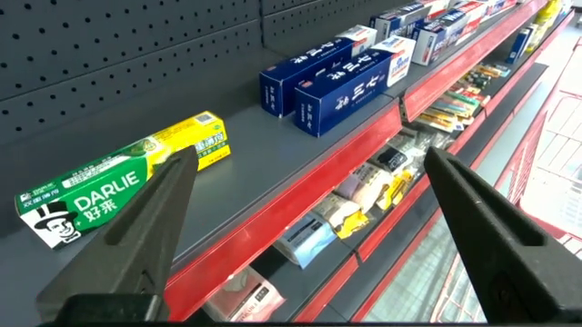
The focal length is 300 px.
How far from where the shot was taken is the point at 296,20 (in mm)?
652

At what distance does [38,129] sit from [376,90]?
0.47 m

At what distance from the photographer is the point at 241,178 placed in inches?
12.57

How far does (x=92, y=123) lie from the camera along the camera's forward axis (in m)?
0.42

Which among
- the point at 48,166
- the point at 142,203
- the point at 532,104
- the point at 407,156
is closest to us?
the point at 142,203

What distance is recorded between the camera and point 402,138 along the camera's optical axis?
37.10 inches

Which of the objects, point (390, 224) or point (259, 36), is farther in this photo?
point (390, 224)

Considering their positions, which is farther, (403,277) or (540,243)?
(403,277)

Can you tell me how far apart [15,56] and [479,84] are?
4.894 ft

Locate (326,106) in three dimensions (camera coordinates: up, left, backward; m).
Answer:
(0.071, -0.040, -0.344)

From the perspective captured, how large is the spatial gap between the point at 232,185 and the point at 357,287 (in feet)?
3.01

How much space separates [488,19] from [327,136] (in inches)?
23.87

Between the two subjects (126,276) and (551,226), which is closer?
(126,276)

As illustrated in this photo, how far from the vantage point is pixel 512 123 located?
6.395 ft

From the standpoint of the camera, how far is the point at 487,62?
1417 mm

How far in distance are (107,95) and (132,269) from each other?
1.486 ft

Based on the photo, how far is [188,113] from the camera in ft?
1.38

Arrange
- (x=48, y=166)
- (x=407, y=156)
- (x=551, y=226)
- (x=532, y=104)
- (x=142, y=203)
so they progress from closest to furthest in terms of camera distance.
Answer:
(x=142, y=203)
(x=48, y=166)
(x=551, y=226)
(x=407, y=156)
(x=532, y=104)

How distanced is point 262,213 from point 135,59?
0.34m

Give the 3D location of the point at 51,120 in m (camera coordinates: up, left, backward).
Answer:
(0.066, 0.329, -0.404)

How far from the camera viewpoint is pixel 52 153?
37.1 centimetres

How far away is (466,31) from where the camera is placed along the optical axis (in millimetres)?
574

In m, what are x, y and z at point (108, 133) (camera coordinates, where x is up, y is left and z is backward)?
(0.048, 0.247, -0.399)
